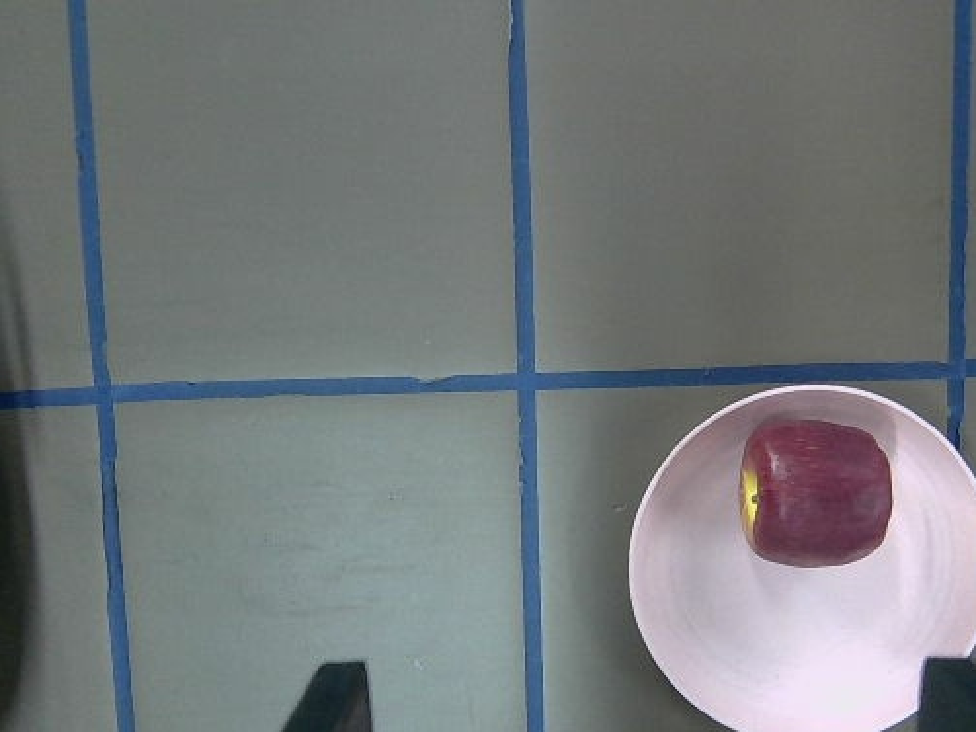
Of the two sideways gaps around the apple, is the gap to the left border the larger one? yes
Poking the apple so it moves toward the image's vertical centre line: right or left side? right
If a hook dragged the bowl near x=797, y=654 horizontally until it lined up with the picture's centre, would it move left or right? left
